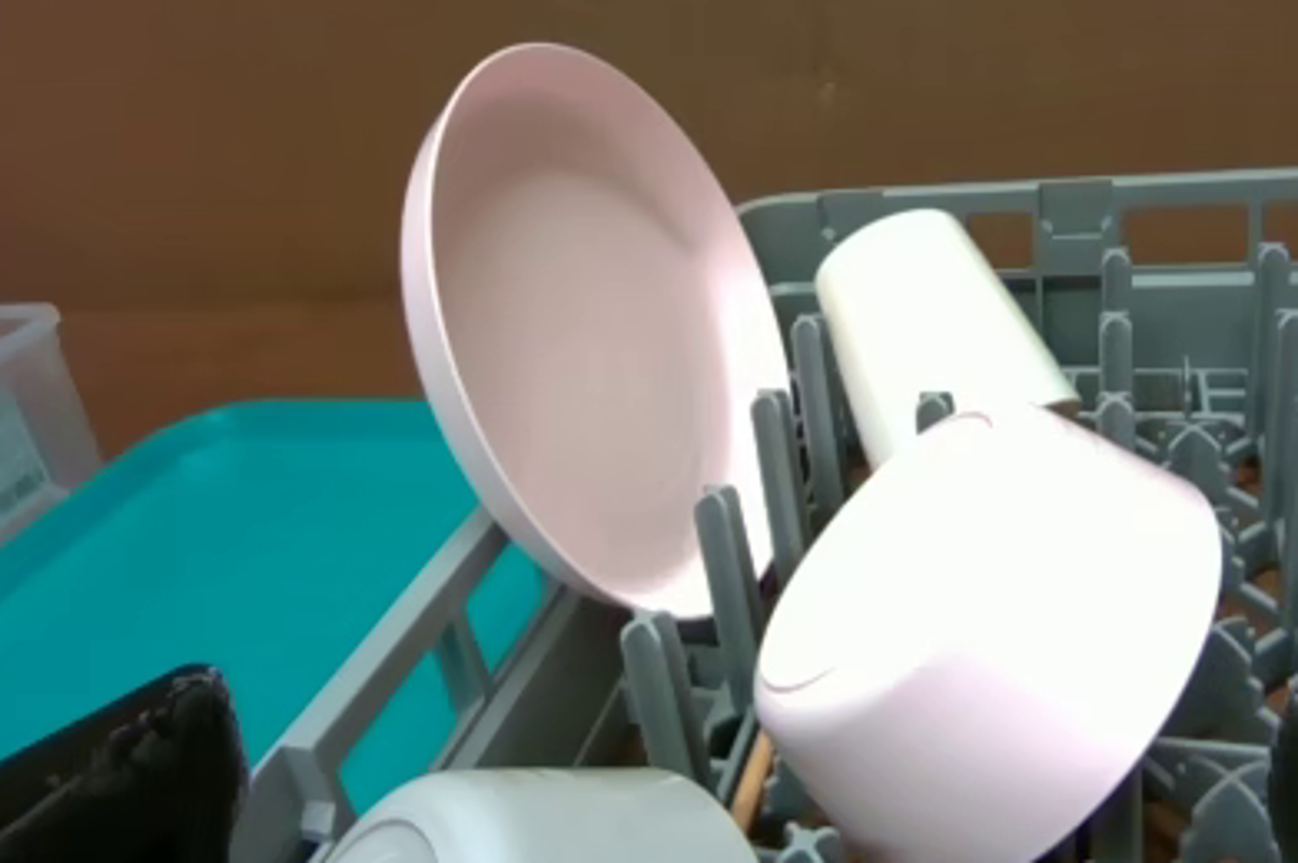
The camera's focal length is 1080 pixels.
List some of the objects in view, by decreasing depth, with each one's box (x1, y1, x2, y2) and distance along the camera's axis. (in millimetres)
1. white cup: [817, 209, 1079, 468], 358 mm
2. pink bowl: [402, 43, 787, 617], 358 mm

